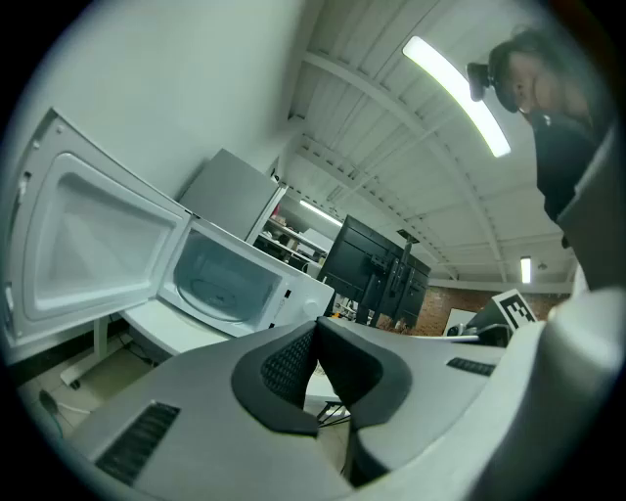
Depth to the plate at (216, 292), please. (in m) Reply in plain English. 0.46 m from the camera.
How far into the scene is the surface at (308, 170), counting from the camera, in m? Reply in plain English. It's 2.61 m away.
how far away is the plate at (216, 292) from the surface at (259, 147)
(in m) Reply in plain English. Close to 1.61 m.
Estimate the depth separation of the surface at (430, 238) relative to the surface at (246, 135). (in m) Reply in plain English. My estimate is 1.70 m.
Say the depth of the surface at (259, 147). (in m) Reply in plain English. The depth is 1.40 m.
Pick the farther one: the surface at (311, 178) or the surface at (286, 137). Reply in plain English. That's the surface at (311, 178).
